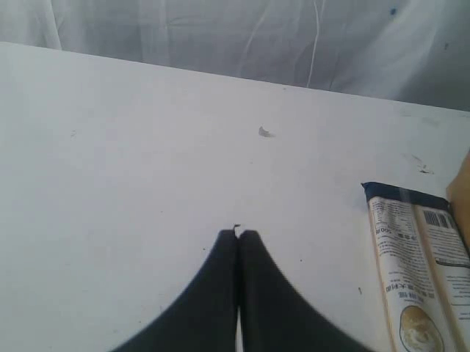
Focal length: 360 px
How far in the gripper's pointing direction does the pasta packet located at 418,271 lie beyond the fingertips?
1: 90 millimeters
2: 156 millimeters
3: 52 millimeters
2: 156 millimeters
Give me the in-plane correction for aiming the gripper at the pasta packet located at 418,271.
1: right: 154 millimeters and up: 125 millimeters
2: left: 154 millimeters and down: 125 millimeters
3: left: 154 millimeters and up: 125 millimeters
4: right: 154 millimeters and down: 125 millimeters
4: right: 154 millimeters and down: 125 millimeters
